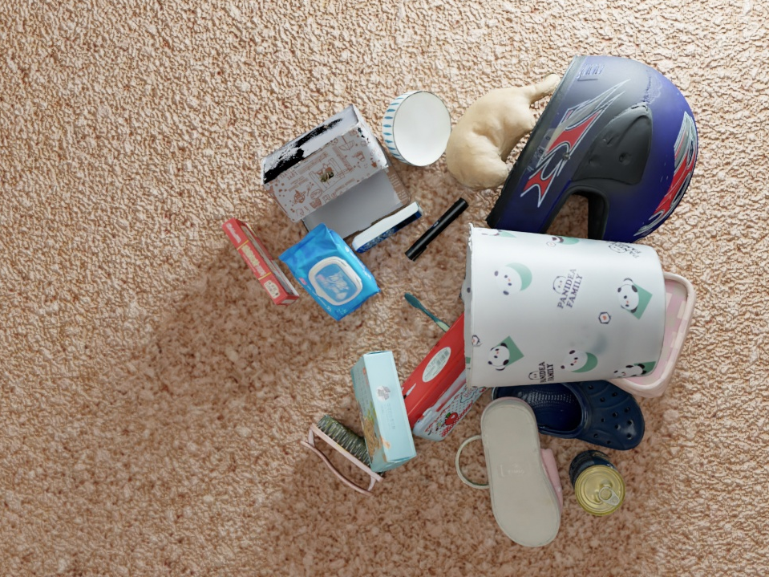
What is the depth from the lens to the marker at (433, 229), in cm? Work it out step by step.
Opposite edges: (465, 200), (408, 258)
True size across the view ≈ 13.3 cm
Apparent size = √((465 − 408)² + (258 − 200)²) = 81 px
Focal length ≈ 740 px
Depth = focal length × true size / apparent size = 740 × 13.3 / 81 = 121.5 cm
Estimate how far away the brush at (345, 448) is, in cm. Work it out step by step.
Opposite edges: (310, 425), (375, 485)
True size across the view ≈ 14.1 cm
Apparent size = √((375 − 310)² + (485 − 425)²) = 88 px
Depth = focal length × true size / apparent size = 740 × 14.1 / 88 = 118.6 cm
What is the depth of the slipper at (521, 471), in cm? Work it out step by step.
Opposite edges: (510, 397), (534, 547)
True size across the view ≈ 23.7 cm
Apparent size = √((534 − 510)² + (547 − 397)²) = 152 px
Depth = focal length × true size / apparent size = 740 × 23.7 / 152 = 115.4 cm
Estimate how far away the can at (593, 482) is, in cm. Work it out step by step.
Opposite edges: (597, 450), (597, 515)
True size across the view ≈ 10.1 cm
Apparent size = 515 − 450 = 65 px
Depth = focal length × true size / apparent size = 740 × 10.1 / 65 = 115.0 cm
